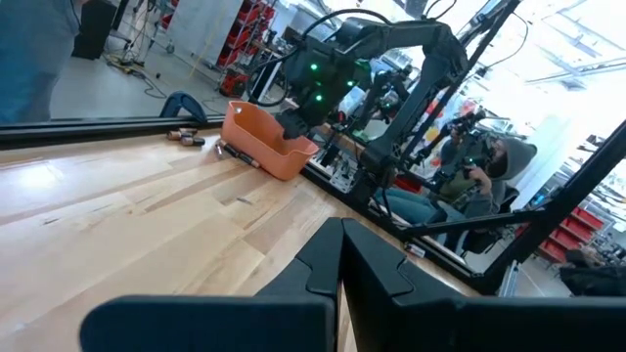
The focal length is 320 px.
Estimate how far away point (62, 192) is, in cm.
31.4
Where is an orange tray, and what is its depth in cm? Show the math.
Pixel: (275, 156)
Edge pixels: (226, 114), (304, 166)
Size in pixels = sqrt((304 - 226)**2 + (166 - 114)**2) = 94 px
Actual size ~ 19.1 cm
Distance = focal length * actual size / size in pixels = 320 * 19.1 / 94 = 65.0 cm
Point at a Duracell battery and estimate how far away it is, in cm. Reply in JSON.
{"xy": [188, 141], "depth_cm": 56.3}
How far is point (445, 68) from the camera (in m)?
0.638
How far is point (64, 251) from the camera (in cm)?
26.1
